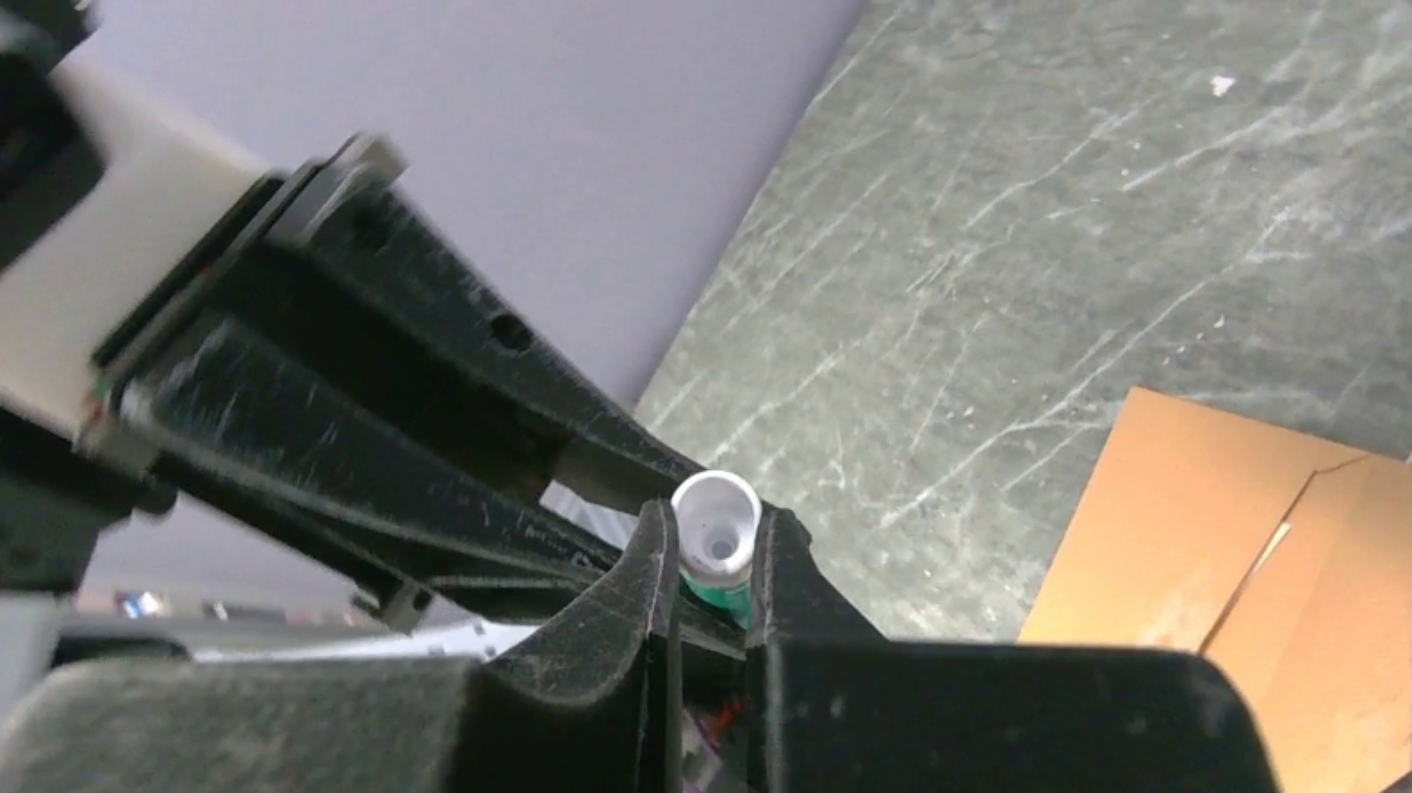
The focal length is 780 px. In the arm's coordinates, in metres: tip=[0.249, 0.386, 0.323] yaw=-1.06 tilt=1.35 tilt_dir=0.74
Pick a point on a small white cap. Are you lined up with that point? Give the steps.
Small white cap: at (715, 503)
Going straight down, the gripper lands at: (1240, 640)
Error right in the picture: about 0.005 m, after correcting for the viewing angle (in raw pixels, the point is left of the landing spot)
Error up in the picture: about 0.001 m
Picture right, in the arm's axes = (cos(yaw), sin(yaw)) = (cos(-1.06), sin(-1.06)) = (0.489, -0.872)
Picture up, in the arm's axes = (-sin(yaw), cos(yaw)) = (0.872, 0.489)
Move = error right * picture right + error up * picture up = 0.005 * (0.489, -0.872) + 0.001 * (0.872, 0.489) = (0.003, -0.004) m
Target = tip + move = (0.249, 0.386) + (0.003, -0.004) = (0.252, 0.382) m
Distance to move = sqrt(0.003^2 + (-0.004)^2) = 0.005 m
Lined up (within 0.02 m)? 0.005 < 0.02, so yes
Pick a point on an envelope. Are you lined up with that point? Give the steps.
Envelope: at (1236, 560)
Going straight down, the gripper lands at: (1240, 640)
Error right in the picture: about 0.006 m
Error up in the picture: about 0.036 m
Picture right, in the arm's axes = (cos(yaw), sin(yaw)) = (cos(-1.06), sin(-1.06)) = (0.489, -0.872)
Picture up, in the arm's axes = (-sin(yaw), cos(yaw)) = (0.872, 0.489)
Move = error right * picture right + error up * picture up = 0.006 * (0.489, -0.872) + 0.036 * (0.872, 0.489) = (0.034, 0.012) m
Target = tip + move = (0.249, 0.386) + (0.034, 0.012) = (0.283, 0.398) m
Distance to move = sqrt(0.034^2 + 0.012^2) = 0.036 m
Lined up (within 0.02 m)? 0.036 >= 0.02, so no
